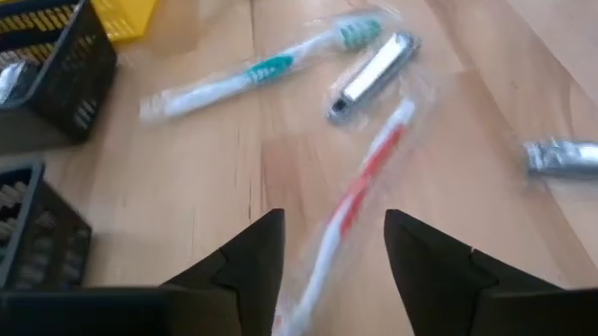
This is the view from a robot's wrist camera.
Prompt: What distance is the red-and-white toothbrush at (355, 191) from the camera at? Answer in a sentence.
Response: The scene depth at the red-and-white toothbrush at (355, 191) is 0.171 metres.

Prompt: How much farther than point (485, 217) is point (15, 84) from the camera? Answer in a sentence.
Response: With point (485, 217) set to zero depth, point (15, 84) sits at 0.104 metres.

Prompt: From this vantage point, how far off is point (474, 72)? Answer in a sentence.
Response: The z-distance from the camera to point (474, 72) is 0.195 metres.

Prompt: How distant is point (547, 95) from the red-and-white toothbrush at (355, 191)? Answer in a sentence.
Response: Measured in 3D, the distance from the red-and-white toothbrush at (355, 191) to point (547, 95) is 0.123 metres.

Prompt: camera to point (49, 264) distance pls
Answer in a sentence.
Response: In camera coordinates, point (49, 264) has a depth of 0.145 metres.

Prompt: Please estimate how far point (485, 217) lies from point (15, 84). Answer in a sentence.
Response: The actual distance between point (485, 217) and point (15, 84) is close to 0.338 metres.

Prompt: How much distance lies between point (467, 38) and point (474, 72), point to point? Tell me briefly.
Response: Straight-line distance, point (467, 38) to point (474, 72): 0.031 metres.

